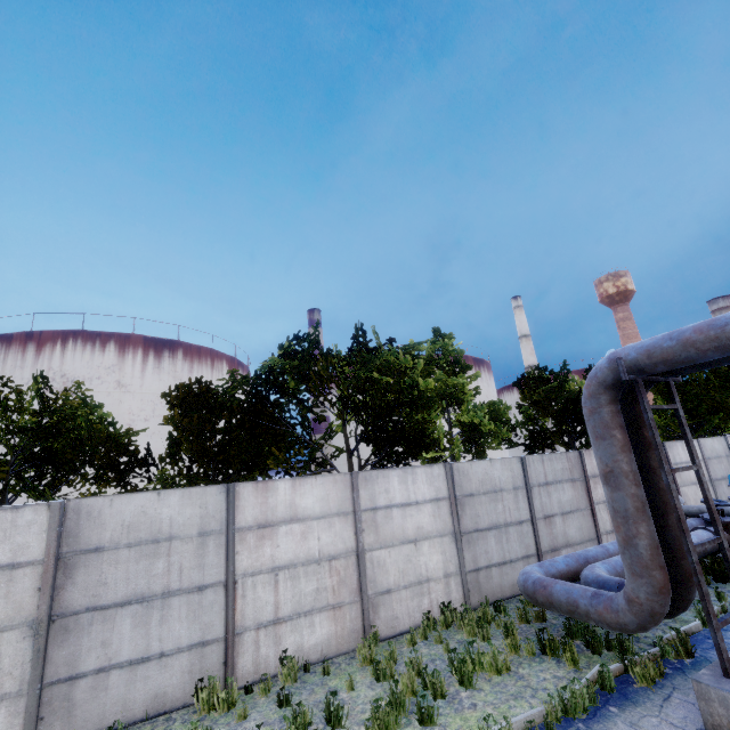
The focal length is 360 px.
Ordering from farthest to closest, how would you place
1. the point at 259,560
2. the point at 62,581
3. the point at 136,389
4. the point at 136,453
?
the point at 136,389
the point at 136,453
the point at 259,560
the point at 62,581

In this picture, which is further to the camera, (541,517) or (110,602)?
(541,517)

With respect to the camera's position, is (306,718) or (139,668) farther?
(139,668)

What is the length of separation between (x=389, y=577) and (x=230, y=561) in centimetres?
375

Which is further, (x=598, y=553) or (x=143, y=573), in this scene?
(x=598, y=553)

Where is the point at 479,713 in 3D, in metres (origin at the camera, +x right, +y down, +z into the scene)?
(1.77, 5.37, 5.62)

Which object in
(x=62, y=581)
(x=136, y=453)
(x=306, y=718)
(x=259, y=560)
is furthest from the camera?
(x=136, y=453)

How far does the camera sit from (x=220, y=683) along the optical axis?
680 centimetres

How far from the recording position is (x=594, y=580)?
7.32 meters

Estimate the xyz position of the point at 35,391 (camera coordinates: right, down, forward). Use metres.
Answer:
(-9.90, 0.81, 10.98)

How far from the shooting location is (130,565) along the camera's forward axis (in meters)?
6.73

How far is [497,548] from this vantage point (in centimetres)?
1030

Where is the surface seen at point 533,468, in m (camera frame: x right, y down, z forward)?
(5.37, 3.30, 11.66)

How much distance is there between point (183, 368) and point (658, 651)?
73689mm

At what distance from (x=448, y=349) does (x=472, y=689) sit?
1482 cm

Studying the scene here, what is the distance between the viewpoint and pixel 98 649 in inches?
245

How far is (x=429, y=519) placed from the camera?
31.8 feet

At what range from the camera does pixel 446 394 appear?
1722 centimetres

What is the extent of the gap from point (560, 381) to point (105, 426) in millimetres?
21915

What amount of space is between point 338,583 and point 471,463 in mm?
4876

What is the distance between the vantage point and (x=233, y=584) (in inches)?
287

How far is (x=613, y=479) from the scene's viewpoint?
616cm

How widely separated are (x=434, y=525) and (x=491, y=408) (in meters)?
10.6
